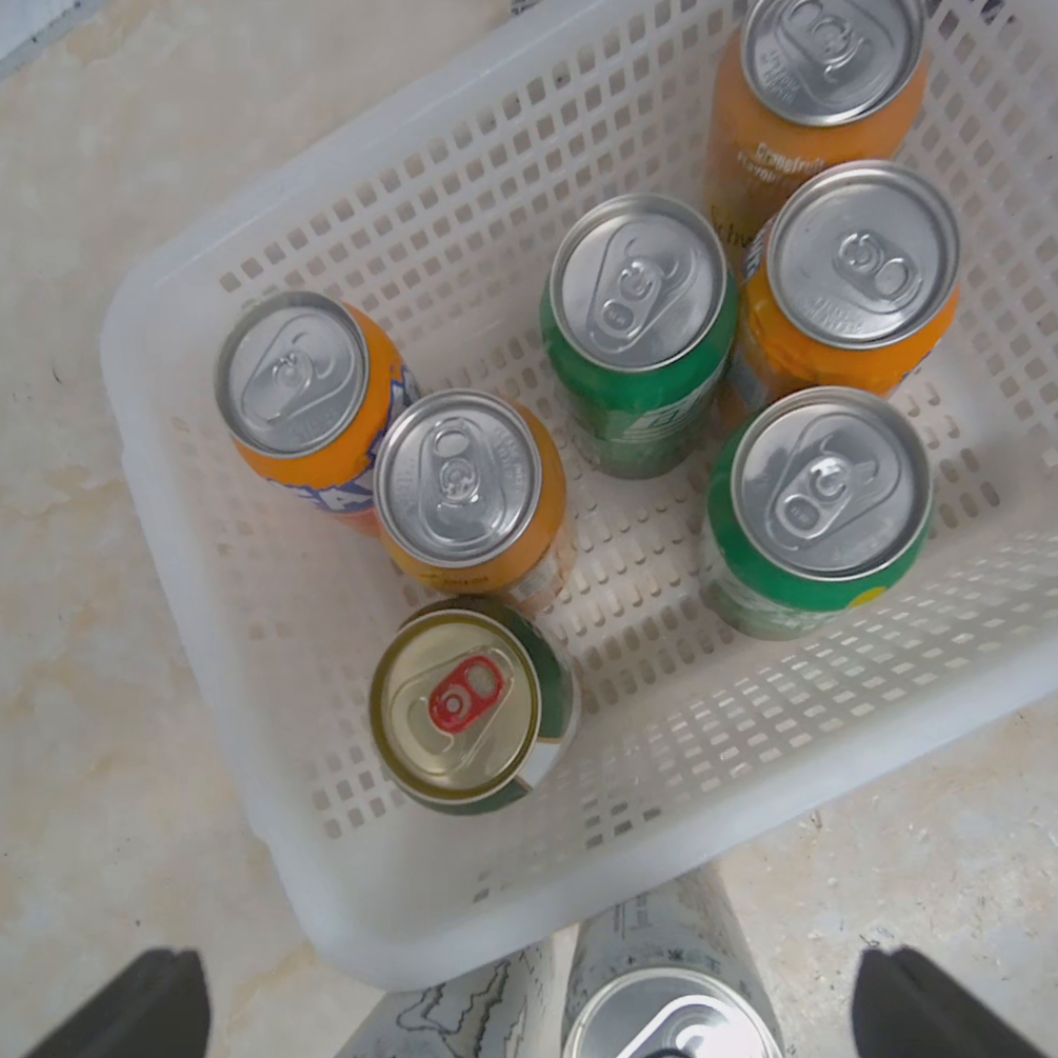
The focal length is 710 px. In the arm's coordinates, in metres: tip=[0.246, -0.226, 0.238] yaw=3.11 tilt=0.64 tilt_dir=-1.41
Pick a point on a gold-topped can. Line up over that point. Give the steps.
Gold-topped can: at (461, 703)
Where the gripper would land: (575, 759)
Gap right in the image ≈ -0.028 m
Gap up in the image ≈ 0.028 m
Image right, in the arm's axes = (cos(yaw), sin(yaw)) = (cos(3.11), sin(3.11)) = (-1.000, 0.032)
Image up, in the arm's axes = (-sin(yaw), cos(yaw)) = (-0.032, -1.000)
Move = gap right × image right + gap up × image up = -0.028 × (-1.000, 0.032) + 0.028 × (-0.032, -1.000) = (0.027, -0.029) m
New position = tip + move = (0.246, -0.226) + (0.027, -0.029) = (0.273, -0.255) m
Distance to move = √(0.027² + (-0.029)²) = 0.040 m
Lined up before the move (within 0.02 m)? 0.040 ≥ 0.02, so no
